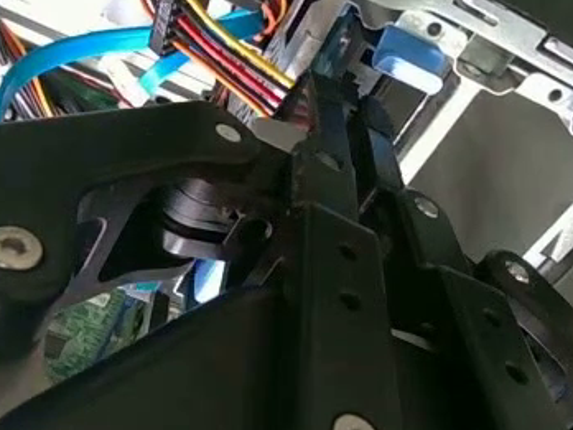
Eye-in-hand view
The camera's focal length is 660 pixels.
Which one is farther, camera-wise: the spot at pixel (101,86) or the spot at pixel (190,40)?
The spot at pixel (101,86)
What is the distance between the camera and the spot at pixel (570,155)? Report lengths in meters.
0.190 meters
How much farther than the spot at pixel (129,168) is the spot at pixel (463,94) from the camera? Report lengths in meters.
0.068 meters
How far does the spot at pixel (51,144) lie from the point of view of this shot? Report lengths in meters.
0.087 meters
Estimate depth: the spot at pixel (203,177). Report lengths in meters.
0.103 meters
